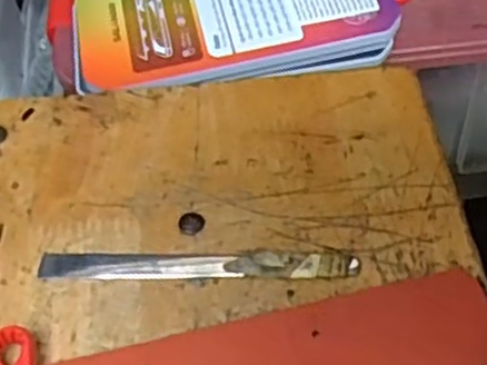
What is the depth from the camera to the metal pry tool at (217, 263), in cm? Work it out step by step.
Opposite edges: (38, 268), (360, 263)
Physical size across the line of sight ≈ 13.1 cm
Size in pixels = √((360 - 38)² + (268 - 263)²) = 322 px
Focal length ≈ 770 px
Depth = focal length · physical size / size in pixels = 770 · 13.1 / 322 = 31.3 cm
